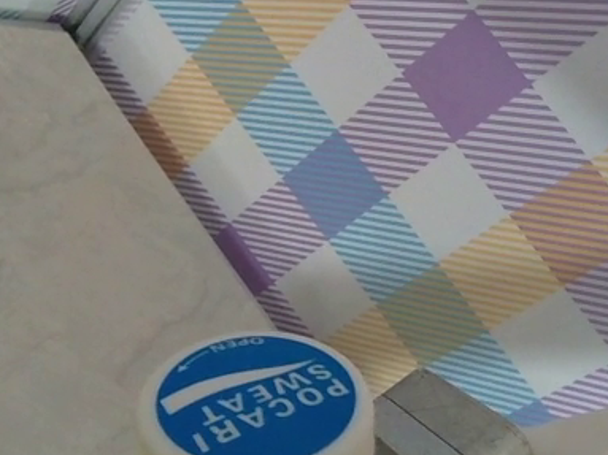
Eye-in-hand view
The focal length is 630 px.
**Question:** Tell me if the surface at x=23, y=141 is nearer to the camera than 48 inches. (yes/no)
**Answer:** yes

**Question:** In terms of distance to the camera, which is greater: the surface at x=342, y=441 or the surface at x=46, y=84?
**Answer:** surface at x=46, y=84

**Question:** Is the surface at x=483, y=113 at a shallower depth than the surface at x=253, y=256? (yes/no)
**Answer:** yes

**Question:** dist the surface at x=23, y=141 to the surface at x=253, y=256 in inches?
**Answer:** 11.4

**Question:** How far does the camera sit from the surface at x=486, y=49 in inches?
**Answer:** 23.3

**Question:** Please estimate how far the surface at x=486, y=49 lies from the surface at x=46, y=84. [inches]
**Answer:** 16.9

